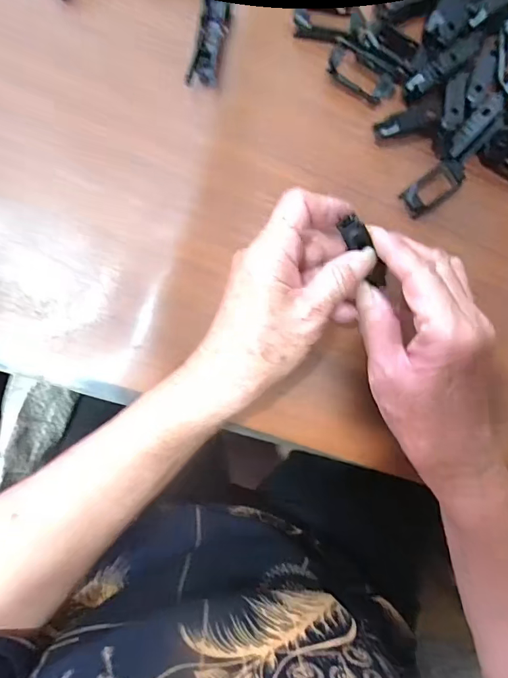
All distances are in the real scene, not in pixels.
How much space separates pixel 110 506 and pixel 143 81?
0.883 feet

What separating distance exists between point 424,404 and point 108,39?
30.4cm

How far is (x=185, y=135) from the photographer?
0.292 metres

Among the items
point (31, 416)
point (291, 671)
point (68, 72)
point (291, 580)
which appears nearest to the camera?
point (291, 671)

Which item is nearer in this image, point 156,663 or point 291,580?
point 156,663

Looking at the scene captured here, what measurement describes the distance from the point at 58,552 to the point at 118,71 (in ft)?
0.978

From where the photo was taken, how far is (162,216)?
0.291 metres

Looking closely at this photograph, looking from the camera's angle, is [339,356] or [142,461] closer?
[142,461]

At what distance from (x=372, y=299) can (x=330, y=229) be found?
49 millimetres

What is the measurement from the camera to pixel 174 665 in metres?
0.233

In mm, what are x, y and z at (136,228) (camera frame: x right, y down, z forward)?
(-79, -74, 290)

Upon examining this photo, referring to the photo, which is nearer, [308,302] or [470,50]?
[308,302]

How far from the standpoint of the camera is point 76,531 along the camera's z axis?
9.04 inches

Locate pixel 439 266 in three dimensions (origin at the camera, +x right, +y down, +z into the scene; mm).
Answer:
(102, -40, 239)

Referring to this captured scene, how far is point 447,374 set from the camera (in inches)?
8.63

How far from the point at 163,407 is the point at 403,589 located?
1.158 feet

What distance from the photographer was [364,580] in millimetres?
400

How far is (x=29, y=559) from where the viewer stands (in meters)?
0.219

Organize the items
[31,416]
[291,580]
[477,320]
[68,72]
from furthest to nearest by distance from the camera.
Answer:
[31,416] > [291,580] > [68,72] > [477,320]

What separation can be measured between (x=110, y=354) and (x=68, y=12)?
0.738ft

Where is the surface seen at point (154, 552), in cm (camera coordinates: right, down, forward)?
(-7.9, 17.0, 34.5)

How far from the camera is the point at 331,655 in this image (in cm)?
27.0

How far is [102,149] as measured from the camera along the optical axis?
0.947 feet
